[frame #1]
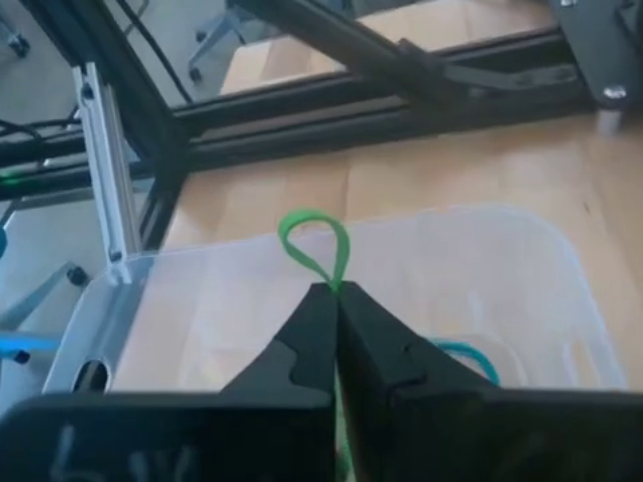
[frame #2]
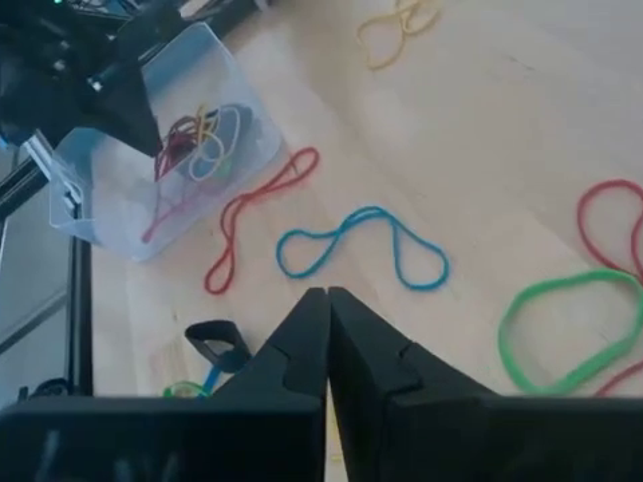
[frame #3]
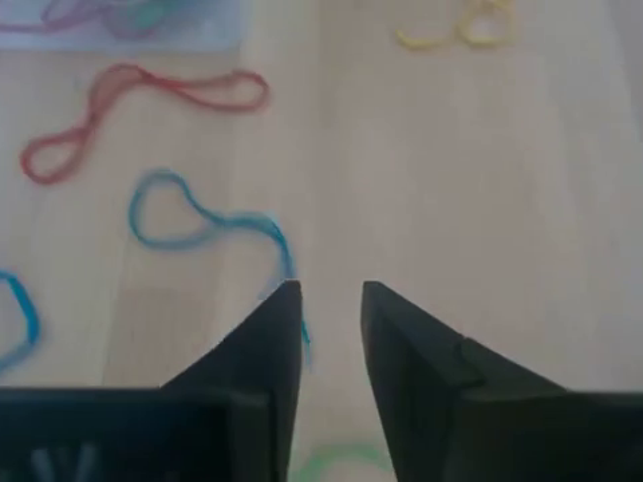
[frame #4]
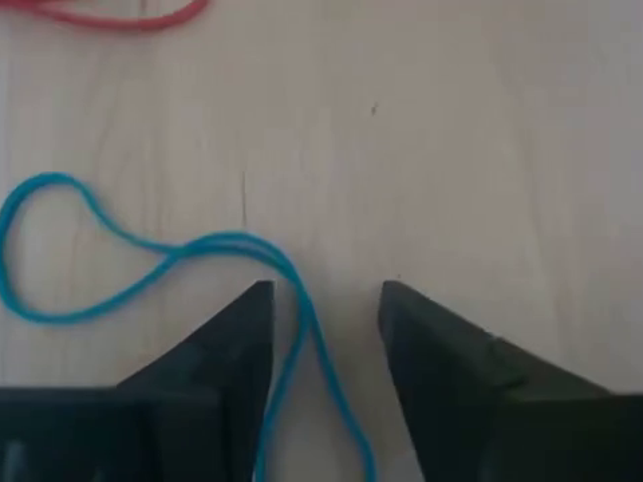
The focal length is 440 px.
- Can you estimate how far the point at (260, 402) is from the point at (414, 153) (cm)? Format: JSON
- {"result_cm": 6.4}
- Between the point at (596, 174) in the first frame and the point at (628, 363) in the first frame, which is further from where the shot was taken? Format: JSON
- {"result": "point at (596, 174) in the first frame"}
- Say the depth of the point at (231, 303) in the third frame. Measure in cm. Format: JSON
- {"result_cm": 20.3}
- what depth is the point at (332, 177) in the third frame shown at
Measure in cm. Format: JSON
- {"result_cm": 23.3}
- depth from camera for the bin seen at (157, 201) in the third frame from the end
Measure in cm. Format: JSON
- {"result_cm": 36.3}
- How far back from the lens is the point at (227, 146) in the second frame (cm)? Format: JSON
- {"result_cm": 36.3}
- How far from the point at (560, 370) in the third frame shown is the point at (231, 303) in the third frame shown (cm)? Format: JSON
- {"result_cm": 15.8}
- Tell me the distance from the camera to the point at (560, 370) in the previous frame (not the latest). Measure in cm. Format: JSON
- {"result_cm": 21.3}
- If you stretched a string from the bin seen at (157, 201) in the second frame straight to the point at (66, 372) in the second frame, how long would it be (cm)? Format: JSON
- {"result_cm": 16.4}
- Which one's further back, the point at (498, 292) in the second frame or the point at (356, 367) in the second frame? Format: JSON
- {"result": "point at (498, 292) in the second frame"}
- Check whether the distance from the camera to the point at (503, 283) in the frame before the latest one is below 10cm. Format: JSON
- {"result": false}
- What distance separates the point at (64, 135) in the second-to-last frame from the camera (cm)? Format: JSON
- {"result_cm": 22.2}
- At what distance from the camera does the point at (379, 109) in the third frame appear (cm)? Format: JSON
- {"result_cm": 25.2}
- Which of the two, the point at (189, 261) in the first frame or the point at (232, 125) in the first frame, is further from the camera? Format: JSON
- {"result": "point at (232, 125) in the first frame"}
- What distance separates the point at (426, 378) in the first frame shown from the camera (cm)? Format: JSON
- {"result_cm": 6.4}
